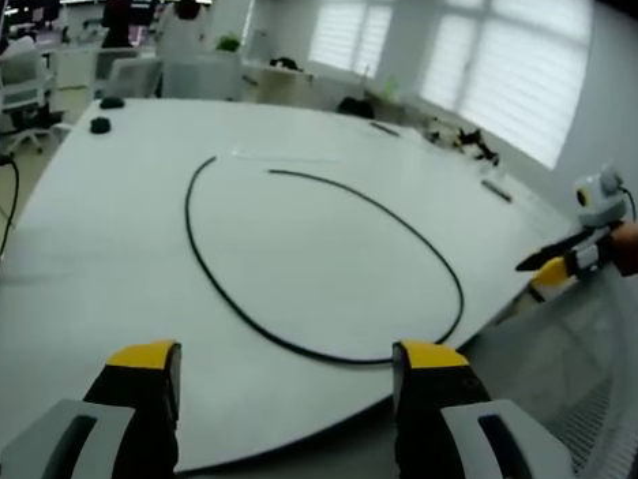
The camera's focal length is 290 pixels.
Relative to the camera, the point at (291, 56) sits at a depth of 412 centimetres.
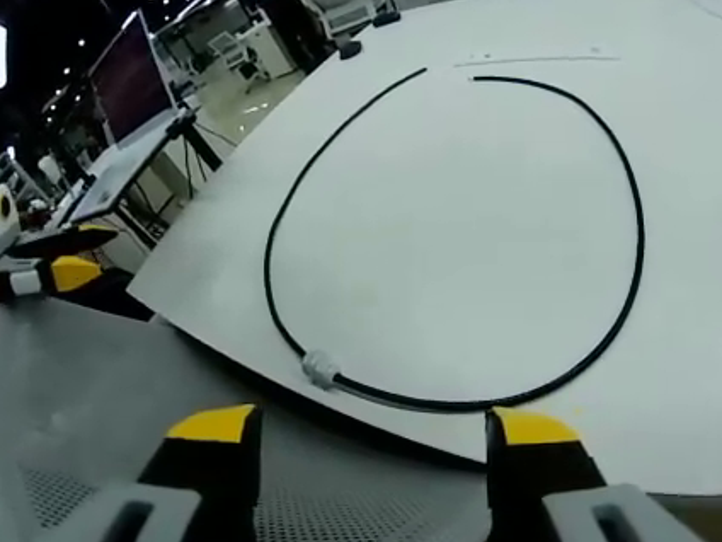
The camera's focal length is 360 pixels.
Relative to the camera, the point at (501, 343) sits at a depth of 24 centimetres.
